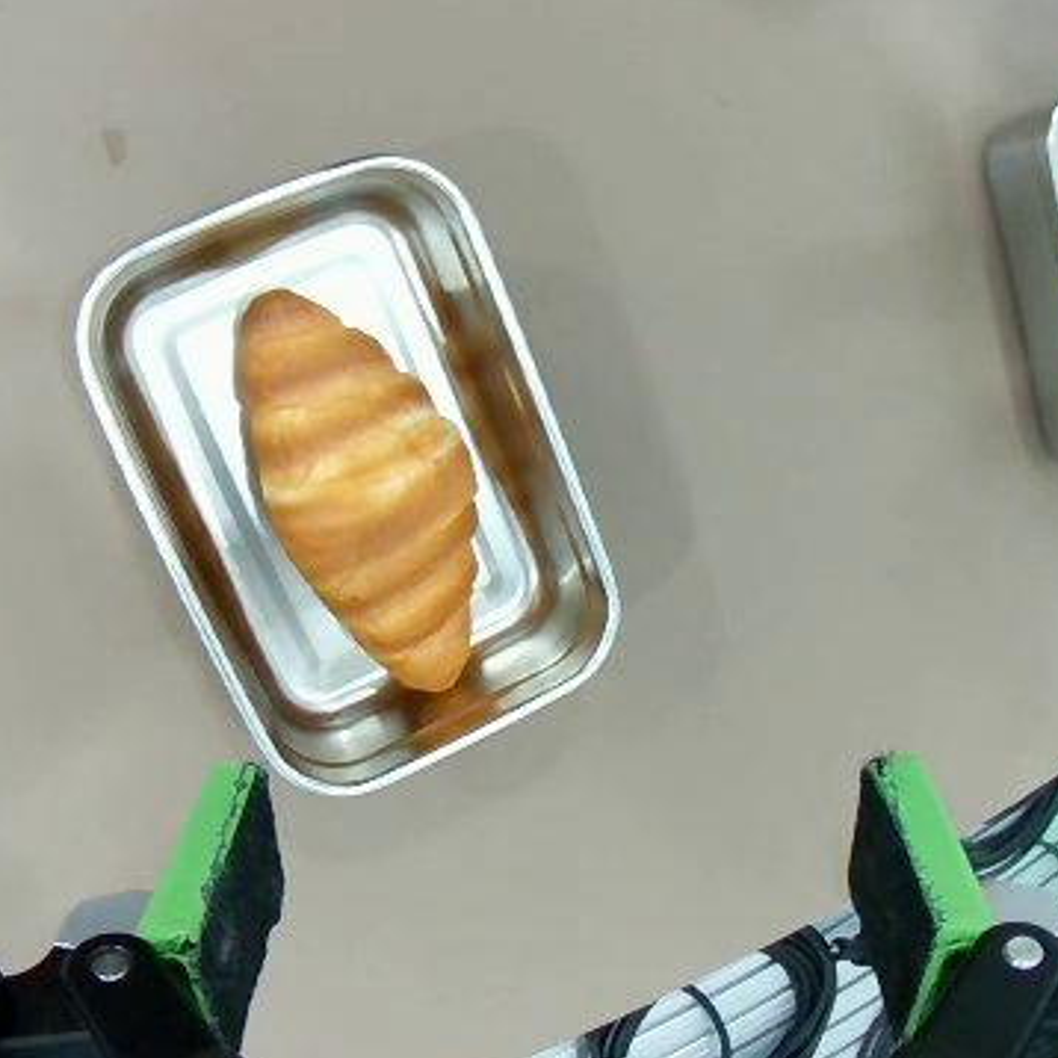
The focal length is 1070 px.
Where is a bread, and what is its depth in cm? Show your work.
Position in the image: (364, 474)
Edge pixels: (242, 320), (469, 623)
Span in pixels = √((469 - 242)² + (623 - 320)²) = 379 px
Real span ≈ 12.7 cm
Distance = focal length · real span / span in pixels = 1070 · 12.7 / 379 = 35.9 cm
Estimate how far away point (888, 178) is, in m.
0.431
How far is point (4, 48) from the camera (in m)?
0.312
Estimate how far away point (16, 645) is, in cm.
34.0
